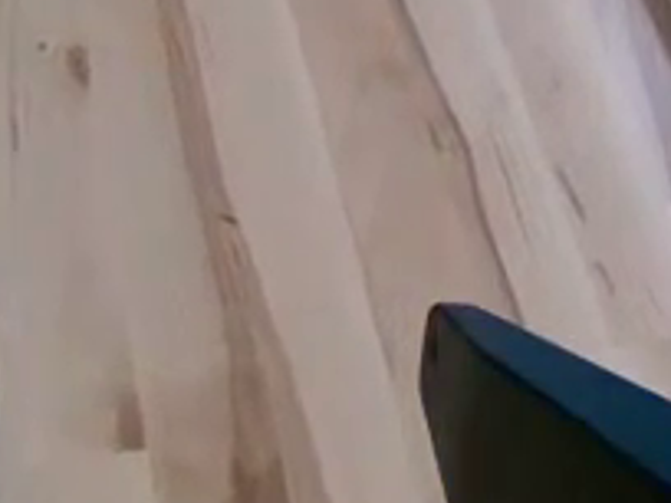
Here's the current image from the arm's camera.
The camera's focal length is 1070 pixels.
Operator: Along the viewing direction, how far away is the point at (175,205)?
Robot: 39.6 cm
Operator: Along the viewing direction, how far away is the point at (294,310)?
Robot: 39.1 cm
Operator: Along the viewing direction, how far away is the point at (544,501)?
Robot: 9.6 cm
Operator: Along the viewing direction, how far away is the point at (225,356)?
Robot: 37.6 cm
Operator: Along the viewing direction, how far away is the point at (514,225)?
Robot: 43.1 cm
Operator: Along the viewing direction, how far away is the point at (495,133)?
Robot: 44.9 cm
